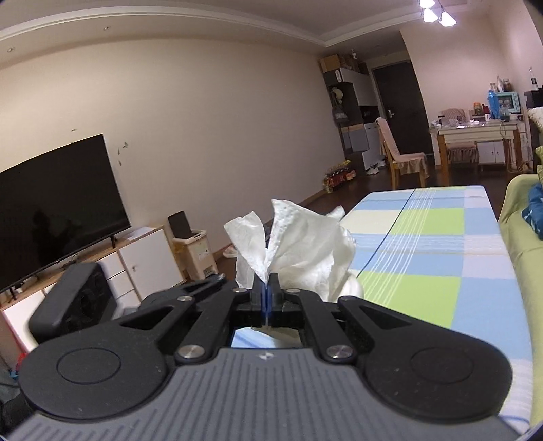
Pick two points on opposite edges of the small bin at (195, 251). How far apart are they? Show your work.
Actual size ~ 27.6 cm
Edges: (181, 259), (210, 250)
Size in the image = sqrt((210 - 181)**2 + (259 - 250)**2) = 30 px
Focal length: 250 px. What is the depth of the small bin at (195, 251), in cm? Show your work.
Depth = focal length * actual size / size in the image = 250 * 27.6 / 30 = 230.0 cm
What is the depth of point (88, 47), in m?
1.523
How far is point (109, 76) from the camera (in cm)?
174.3
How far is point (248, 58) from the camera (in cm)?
296.8
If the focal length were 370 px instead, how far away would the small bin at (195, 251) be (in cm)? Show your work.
Depth = focal length * actual size / size in the image = 370 * 27.6 / 30 = 340.4 cm
